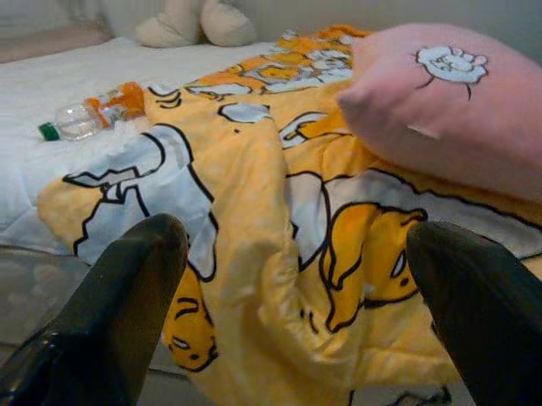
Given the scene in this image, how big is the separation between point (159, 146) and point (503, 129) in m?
0.38

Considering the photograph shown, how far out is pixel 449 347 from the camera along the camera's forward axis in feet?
0.28

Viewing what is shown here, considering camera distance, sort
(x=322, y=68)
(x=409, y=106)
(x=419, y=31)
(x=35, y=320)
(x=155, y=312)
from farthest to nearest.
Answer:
(x=322, y=68), (x=35, y=320), (x=419, y=31), (x=409, y=106), (x=155, y=312)

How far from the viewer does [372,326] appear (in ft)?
1.23

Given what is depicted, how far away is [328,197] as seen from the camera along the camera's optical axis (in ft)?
1.28

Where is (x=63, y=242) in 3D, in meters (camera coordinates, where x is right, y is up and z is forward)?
(-0.253, -0.052, 0.418)

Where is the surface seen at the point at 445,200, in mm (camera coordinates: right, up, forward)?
(195, -1, 384)

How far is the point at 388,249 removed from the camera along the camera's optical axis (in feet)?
1.22

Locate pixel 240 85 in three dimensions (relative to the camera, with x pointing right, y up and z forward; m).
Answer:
(-0.070, 0.264, 0.791)

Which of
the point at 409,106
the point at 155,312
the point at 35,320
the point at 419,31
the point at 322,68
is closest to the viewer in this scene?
the point at 155,312

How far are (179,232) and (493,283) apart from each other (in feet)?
0.25

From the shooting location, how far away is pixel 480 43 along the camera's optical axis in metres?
0.39

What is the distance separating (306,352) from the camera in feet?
1.10

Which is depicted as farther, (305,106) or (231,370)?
(305,106)

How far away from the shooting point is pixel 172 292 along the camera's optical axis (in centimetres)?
9.3

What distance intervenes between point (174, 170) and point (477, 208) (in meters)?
0.35

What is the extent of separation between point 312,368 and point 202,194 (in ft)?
0.72

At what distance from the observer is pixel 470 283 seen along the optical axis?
7.2 cm

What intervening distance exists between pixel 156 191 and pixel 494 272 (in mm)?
375

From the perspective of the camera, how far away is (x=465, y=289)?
7.5 cm

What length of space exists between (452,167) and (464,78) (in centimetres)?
8.6

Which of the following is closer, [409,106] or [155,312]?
[155,312]
